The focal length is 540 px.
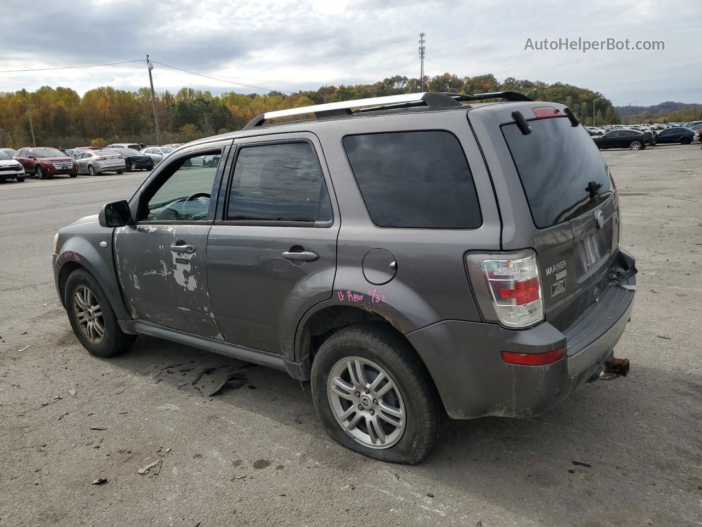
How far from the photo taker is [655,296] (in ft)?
18.1

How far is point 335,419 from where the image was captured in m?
3.15

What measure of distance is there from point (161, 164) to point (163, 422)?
6.14ft

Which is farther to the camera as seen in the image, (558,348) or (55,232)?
(55,232)

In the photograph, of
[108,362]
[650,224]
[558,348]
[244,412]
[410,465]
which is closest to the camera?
[558,348]

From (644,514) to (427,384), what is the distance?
112 centimetres

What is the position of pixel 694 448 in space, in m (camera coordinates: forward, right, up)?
(2.96, 1.87, -1.00)

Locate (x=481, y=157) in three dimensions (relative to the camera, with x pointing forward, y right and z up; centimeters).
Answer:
(255, 61, 49)

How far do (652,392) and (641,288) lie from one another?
2.57m

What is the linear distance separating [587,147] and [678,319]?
2379mm

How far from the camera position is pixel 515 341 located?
2461mm

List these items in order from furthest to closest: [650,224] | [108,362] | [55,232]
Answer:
[55,232], [650,224], [108,362]

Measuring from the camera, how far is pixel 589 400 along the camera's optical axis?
3533mm

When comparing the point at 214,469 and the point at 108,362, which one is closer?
the point at 214,469

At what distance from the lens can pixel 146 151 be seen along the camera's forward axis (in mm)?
40094

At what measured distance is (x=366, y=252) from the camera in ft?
9.25

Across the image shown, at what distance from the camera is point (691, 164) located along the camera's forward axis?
21406 mm

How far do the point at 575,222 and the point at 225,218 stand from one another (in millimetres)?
2116

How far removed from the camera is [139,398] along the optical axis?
154 inches

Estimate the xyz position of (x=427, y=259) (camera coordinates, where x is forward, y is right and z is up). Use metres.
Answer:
(2.61, 0.37, 0.02)

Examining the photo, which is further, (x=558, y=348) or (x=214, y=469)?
(x=214, y=469)

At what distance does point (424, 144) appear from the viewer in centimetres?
273

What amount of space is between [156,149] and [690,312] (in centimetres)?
4013
